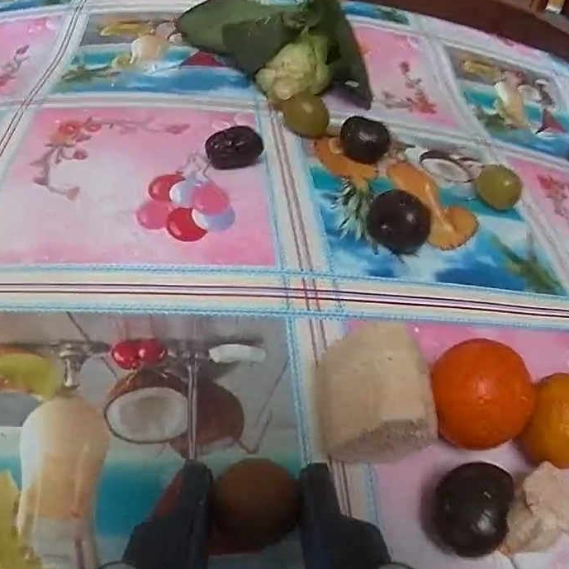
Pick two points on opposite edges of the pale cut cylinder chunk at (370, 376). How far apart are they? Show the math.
Actual size ≈ 4.0 cm
Opposite edges: (363, 323), (382, 462)
Size in pixels = sqrt((382 - 363)^2 + (462 - 323)^2) = 140 px
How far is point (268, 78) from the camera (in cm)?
26.4
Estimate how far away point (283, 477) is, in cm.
11.3
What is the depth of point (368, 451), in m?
0.14
